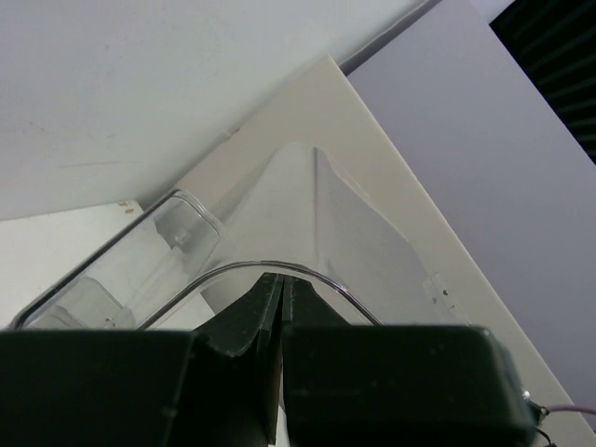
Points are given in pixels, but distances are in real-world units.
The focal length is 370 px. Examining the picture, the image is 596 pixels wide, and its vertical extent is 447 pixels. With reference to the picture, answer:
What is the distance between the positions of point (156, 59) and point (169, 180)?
18.59 inches

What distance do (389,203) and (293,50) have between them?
367mm

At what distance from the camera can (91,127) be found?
0.47 metres

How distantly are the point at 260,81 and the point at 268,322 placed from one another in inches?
26.60

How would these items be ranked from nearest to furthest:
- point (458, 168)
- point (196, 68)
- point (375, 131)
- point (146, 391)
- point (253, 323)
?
point (146, 391)
point (253, 323)
point (196, 68)
point (375, 131)
point (458, 168)

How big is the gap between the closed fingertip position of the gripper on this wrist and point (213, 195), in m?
0.76

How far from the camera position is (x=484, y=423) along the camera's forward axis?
0.03 m

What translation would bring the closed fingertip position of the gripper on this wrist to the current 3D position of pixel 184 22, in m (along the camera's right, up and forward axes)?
(-0.124, 0.247, 0.255)

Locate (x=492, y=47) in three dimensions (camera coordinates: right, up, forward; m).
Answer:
(0.427, 0.405, 0.802)

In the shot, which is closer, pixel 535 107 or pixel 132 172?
pixel 132 172

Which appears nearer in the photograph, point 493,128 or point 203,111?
point 203,111

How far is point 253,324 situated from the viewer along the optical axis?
0.08 m

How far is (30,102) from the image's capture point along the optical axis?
0.36 meters

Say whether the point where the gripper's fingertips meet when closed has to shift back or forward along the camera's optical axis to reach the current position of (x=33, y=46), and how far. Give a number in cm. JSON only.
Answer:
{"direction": "forward", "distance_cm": 15.9}

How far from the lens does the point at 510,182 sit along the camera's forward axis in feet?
2.74

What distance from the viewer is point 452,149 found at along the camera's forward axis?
84.8 centimetres

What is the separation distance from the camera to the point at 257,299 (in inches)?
3.94

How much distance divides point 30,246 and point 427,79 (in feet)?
2.78

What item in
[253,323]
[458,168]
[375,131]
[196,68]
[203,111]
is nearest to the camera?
[253,323]

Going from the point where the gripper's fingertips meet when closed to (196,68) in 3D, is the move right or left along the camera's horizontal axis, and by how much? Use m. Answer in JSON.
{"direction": "left", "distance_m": 0.140}

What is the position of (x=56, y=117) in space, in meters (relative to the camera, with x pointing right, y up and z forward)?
(-0.279, 0.126, 0.410)

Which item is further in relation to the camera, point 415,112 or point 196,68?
point 415,112

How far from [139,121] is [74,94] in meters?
0.14

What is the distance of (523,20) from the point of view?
2219mm

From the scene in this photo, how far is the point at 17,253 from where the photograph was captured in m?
0.52

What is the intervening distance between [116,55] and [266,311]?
40.1 centimetres

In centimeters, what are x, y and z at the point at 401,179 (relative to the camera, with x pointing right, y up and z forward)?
(21.8, 10.6, 78.4)
